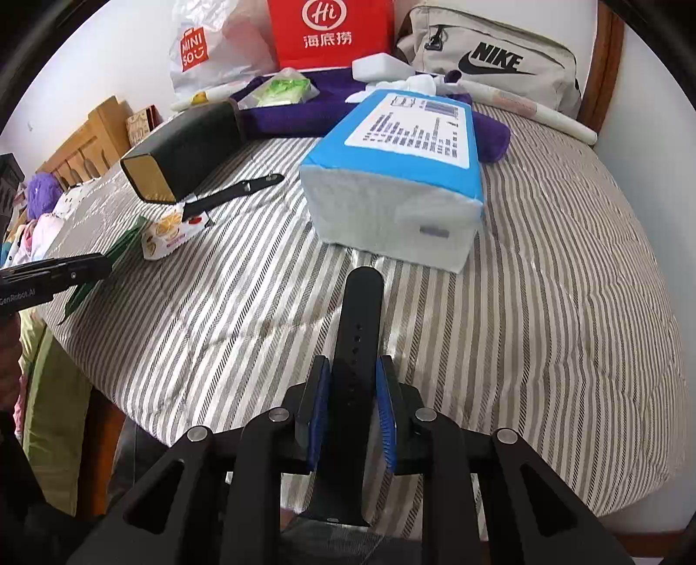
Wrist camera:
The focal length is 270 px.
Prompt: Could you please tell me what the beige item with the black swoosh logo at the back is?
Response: It is a Nike bag.

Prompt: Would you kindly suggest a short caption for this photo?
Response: Gripper at work over a cluttered striped surface

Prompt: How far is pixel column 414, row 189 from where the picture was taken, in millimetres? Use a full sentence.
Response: From where the picture was taken, pixel column 414, row 189 is about 109 mm away.

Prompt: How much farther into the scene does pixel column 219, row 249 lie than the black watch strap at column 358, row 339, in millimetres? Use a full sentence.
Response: Pixel column 219, row 249 is more remote from the camera than the black watch strap at column 358, row 339 by 42 mm.

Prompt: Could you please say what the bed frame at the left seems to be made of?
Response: Light brown wood

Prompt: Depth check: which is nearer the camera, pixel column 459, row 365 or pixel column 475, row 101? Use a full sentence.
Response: Measured from the camera, the closer of pixel column 459, row 365 and pixel column 475, row 101 is pixel column 459, row 365.

